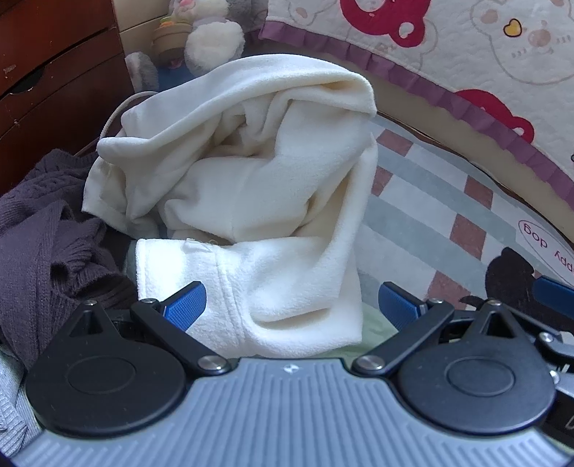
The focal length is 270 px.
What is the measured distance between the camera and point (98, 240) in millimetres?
237

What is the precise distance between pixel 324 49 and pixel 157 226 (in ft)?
1.711

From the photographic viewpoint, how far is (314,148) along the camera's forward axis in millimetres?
203

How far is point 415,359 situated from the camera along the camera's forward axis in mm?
59

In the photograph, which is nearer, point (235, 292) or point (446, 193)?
point (235, 292)

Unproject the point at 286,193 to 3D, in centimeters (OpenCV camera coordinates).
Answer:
(-0.1, -3.2, 21.1)

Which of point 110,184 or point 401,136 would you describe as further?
point 401,136

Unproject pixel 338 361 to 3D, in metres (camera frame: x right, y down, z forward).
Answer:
(0.013, 0.033, 0.062)

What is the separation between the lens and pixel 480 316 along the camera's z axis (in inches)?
2.94

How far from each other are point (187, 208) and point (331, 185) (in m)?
0.137

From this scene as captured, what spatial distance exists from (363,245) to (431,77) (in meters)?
0.370

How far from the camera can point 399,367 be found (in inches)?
2.35

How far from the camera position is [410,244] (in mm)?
366

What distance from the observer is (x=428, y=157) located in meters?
0.474

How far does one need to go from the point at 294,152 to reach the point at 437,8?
438 millimetres

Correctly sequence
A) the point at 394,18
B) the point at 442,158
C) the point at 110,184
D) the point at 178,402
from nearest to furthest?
the point at 178,402, the point at 110,184, the point at 394,18, the point at 442,158

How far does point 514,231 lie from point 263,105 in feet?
1.672

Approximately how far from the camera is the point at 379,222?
38.6cm

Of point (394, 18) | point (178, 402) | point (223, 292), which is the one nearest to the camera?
point (178, 402)

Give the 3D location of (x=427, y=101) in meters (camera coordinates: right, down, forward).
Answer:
(0.292, -0.271, 0.455)

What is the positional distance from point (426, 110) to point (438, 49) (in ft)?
0.470

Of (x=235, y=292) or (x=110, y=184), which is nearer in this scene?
(x=235, y=292)

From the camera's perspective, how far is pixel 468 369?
51mm
